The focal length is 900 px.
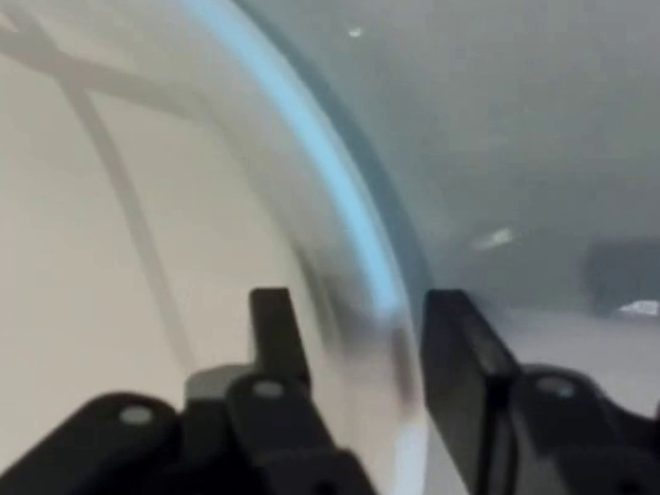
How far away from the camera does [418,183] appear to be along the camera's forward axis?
178 millimetres

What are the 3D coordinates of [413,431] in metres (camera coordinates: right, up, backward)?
(0.016, -0.037, -0.188)

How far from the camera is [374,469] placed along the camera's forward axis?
193mm

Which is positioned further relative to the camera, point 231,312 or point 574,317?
point 231,312

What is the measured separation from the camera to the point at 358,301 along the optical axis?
0.587 ft

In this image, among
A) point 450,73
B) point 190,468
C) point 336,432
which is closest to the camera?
point 190,468

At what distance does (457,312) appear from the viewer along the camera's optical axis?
0.528 feet

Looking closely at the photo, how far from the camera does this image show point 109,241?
20.2cm

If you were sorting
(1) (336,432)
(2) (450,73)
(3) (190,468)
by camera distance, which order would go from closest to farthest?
(3) (190,468), (2) (450,73), (1) (336,432)

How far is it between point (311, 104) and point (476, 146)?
0.03 metres

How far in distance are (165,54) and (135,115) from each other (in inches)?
0.66

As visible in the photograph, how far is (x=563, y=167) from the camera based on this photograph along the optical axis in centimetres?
16.8

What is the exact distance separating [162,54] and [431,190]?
0.06 metres

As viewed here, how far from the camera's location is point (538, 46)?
162 mm

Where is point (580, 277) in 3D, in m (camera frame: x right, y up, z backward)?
(0.045, -0.005, -0.174)

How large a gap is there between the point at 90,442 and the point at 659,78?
0.11 meters

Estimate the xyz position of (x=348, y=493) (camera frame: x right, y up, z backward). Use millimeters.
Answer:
(2, -26, -98)

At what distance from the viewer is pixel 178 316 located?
0.671 ft

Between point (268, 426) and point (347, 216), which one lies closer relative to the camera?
point (268, 426)

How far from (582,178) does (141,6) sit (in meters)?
0.09

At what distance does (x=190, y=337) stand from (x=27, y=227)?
0.05m

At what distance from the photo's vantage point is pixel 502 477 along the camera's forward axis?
13.8 centimetres

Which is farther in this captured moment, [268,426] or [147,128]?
[147,128]
